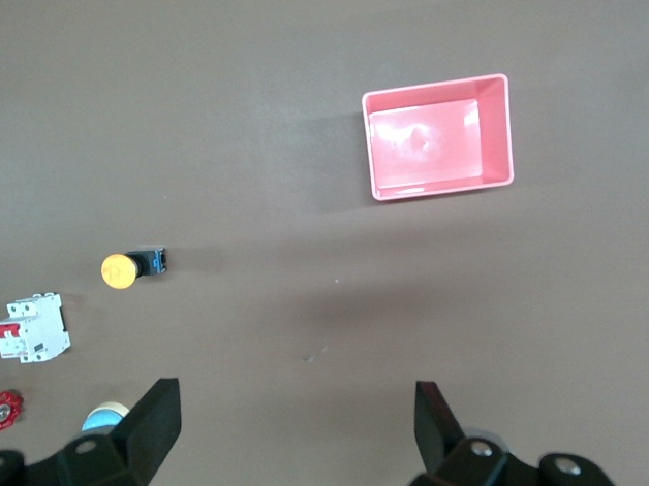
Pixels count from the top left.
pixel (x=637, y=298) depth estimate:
48.6cm.
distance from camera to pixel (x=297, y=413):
53.5cm.
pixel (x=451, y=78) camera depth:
46.1cm.
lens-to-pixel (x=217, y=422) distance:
54.4cm.
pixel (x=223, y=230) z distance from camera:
50.3cm.
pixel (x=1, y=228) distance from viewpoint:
51.9cm.
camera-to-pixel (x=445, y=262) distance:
49.3cm.
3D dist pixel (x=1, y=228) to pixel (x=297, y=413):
45.7cm.
